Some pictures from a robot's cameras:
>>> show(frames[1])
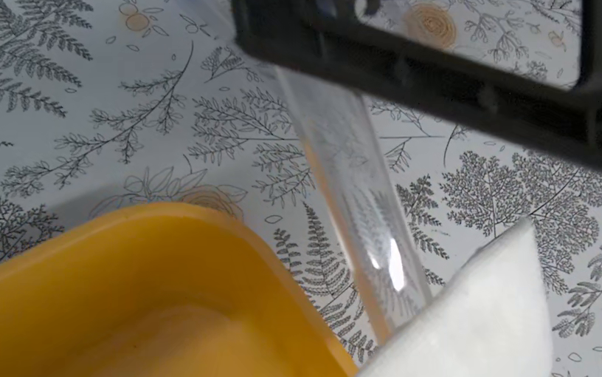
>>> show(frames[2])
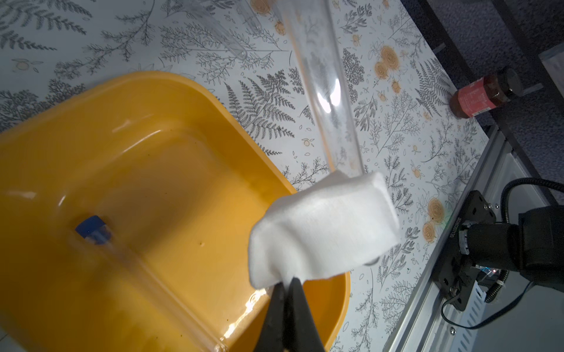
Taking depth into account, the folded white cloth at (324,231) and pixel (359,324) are 22.5 cm apart.
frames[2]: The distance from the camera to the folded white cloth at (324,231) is 8.6 cm.
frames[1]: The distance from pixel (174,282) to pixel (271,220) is 6.3 cm.
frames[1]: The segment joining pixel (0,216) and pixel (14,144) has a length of 3.8 cm.
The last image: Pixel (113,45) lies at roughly 19.9 cm from the camera.
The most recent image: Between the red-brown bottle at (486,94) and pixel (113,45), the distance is 55.1 cm.
